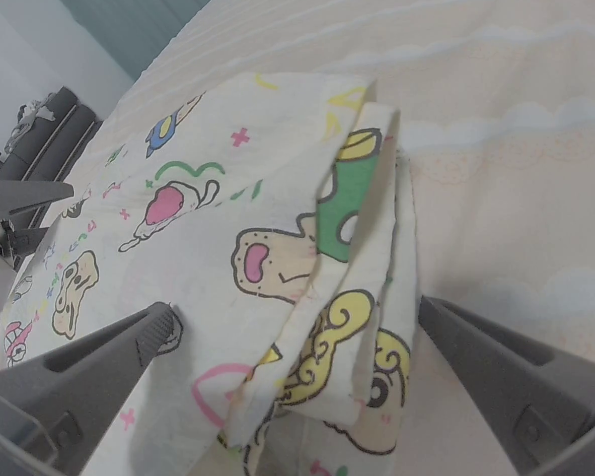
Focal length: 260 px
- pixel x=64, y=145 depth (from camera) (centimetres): 125.3
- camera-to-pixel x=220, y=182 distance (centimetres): 10.7
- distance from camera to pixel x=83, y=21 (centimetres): 109.9
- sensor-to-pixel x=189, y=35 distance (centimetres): 44.8
